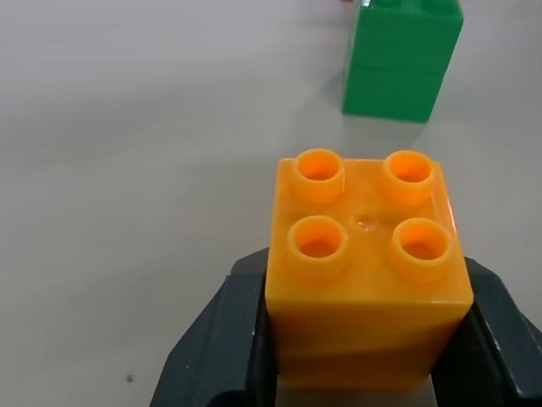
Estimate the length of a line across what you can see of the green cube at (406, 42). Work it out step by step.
True size ≈ 3.2 cm
Endpoints: (354, 36), (454, 48)
Apparent size = √((454 - 354)² + (48 - 36)²) = 101 px
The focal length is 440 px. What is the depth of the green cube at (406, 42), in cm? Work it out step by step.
Depth = focal length · true size / apparent size = 440 · 3.2 / 101 = 13.9 cm
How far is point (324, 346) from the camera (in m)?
0.077
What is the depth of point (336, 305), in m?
0.067
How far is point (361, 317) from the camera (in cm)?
7.0
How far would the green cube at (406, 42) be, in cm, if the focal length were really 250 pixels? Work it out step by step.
Depth = focal length · true size / apparent size = 250 · 3.2 / 101 = 7.9 cm
